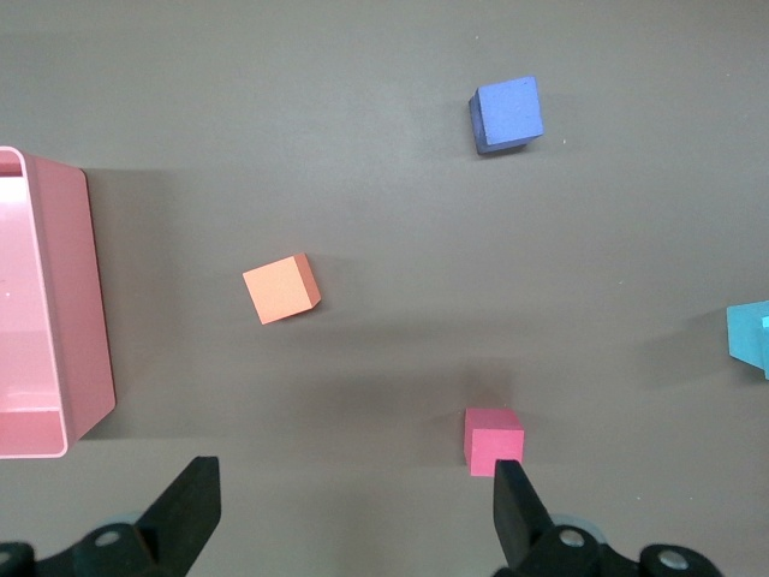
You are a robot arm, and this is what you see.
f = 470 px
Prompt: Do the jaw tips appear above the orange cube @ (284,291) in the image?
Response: no

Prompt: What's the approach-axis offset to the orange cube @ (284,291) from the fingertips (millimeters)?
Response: 343 mm

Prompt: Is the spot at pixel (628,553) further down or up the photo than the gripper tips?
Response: down

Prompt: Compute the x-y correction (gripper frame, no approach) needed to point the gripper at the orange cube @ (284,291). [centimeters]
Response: 10.3 cm to the left / 3.5 cm up

